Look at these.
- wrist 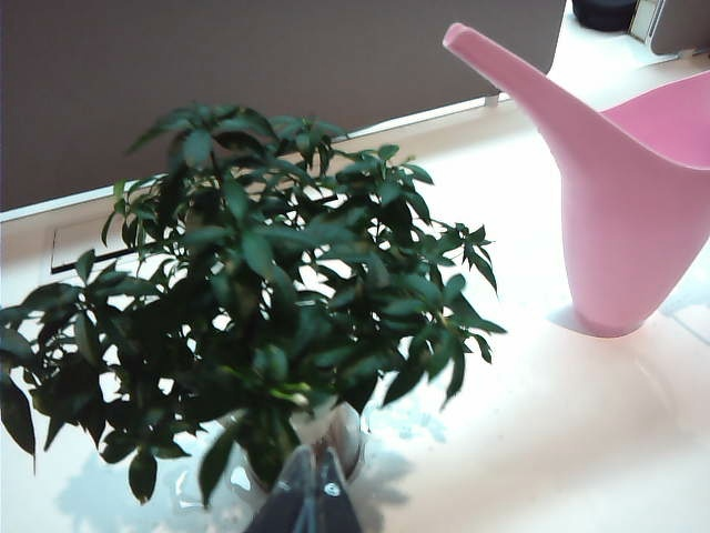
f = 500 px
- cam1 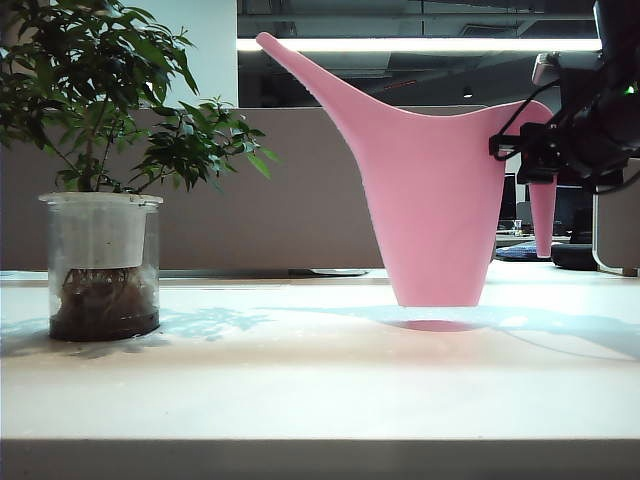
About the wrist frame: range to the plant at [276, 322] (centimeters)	18.6
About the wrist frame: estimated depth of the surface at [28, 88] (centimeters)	59.6
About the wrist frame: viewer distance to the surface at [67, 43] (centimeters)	57.8
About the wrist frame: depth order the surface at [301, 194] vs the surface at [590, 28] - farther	surface at [590, 28]
